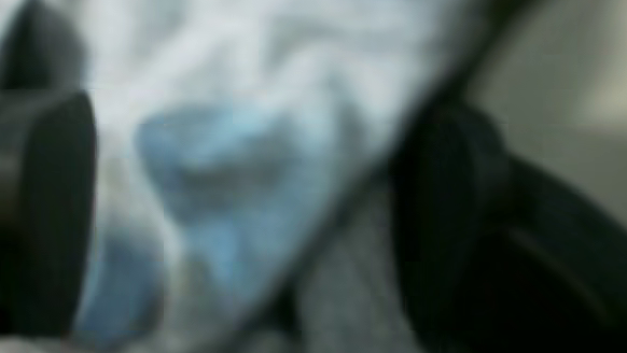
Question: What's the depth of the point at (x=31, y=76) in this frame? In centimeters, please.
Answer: 14.7 centimeters

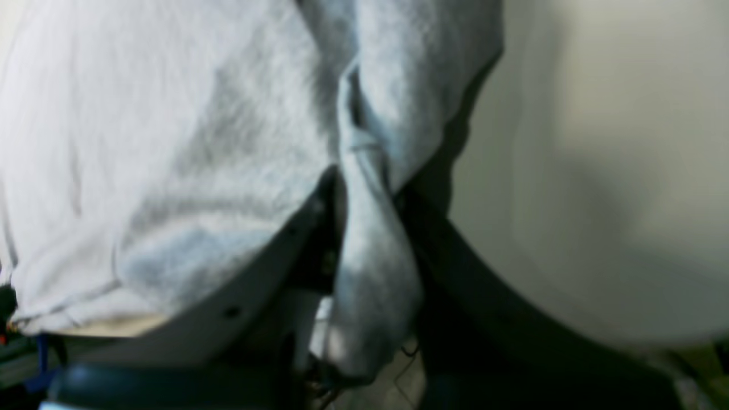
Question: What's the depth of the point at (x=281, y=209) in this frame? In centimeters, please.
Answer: 14.1 centimeters

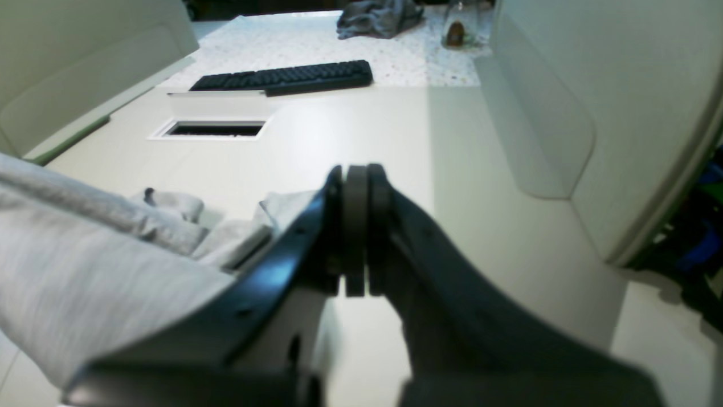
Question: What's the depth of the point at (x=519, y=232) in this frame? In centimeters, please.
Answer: 36.8 centimeters

